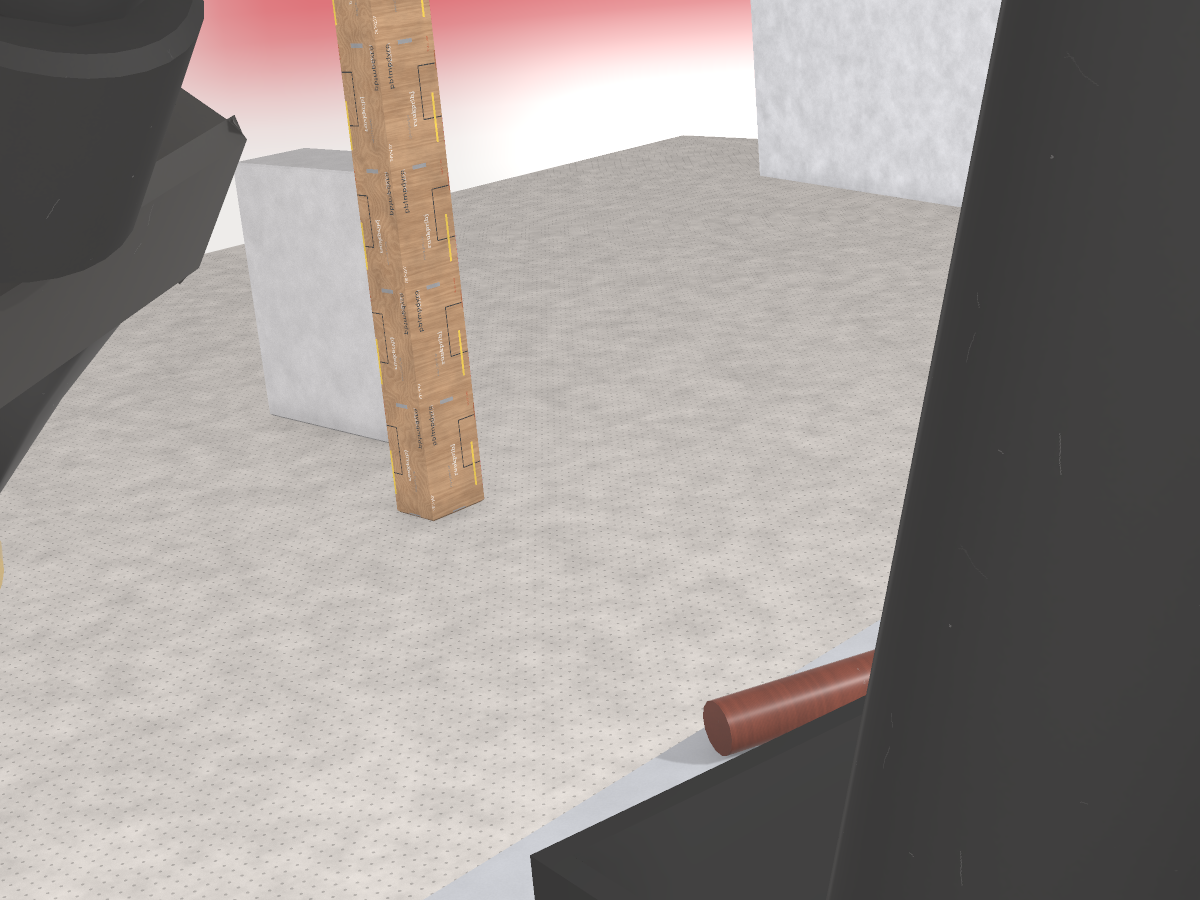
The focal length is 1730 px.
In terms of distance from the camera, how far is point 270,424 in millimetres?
3417

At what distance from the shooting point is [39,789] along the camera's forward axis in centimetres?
205.2

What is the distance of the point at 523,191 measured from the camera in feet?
18.894

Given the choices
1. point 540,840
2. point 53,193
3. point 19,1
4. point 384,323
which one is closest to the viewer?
point 19,1

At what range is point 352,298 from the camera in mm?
3179

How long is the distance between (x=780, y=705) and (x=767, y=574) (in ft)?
5.743

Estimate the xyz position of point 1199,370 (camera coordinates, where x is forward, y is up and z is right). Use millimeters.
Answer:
(155, 7, 54)

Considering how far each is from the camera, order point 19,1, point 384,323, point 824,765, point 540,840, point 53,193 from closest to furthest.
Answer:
point 19,1
point 53,193
point 824,765
point 540,840
point 384,323

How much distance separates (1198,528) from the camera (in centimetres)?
16.2

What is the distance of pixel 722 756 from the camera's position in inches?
29.54

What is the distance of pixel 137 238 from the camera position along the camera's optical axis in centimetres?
38.6

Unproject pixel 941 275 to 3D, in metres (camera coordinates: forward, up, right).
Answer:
(4.137, 0.418, 0.819)

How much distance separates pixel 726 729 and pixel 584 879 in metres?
0.297

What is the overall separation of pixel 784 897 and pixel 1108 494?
1.235 feet

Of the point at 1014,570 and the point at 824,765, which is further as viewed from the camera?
the point at 824,765

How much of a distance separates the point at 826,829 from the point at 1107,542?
0.373 metres

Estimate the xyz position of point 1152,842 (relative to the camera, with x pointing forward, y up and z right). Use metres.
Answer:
(0.179, -0.041, 0.057)

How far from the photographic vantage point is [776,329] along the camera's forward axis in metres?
3.787

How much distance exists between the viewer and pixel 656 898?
1.585ft

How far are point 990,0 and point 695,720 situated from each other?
3.101 metres

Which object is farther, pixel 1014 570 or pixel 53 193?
pixel 53 193

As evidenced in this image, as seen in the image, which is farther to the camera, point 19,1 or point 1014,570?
point 19,1

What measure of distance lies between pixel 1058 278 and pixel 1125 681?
0.135ft
